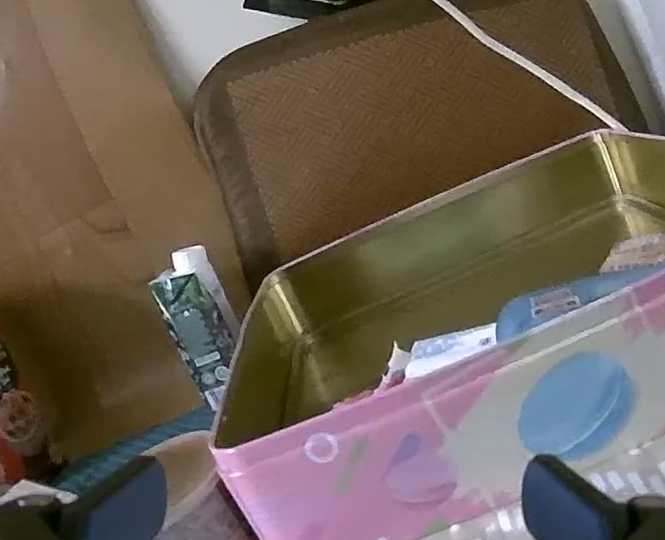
What's the depth of point (658, 243) in this frame? (in cm)
Answer:
36
Estimate the camera's range to point (370, 516). (in cm)
Answer:
26
Between point (527, 162) and point (345, 110), how far is it? (in cm)
Answer:
15
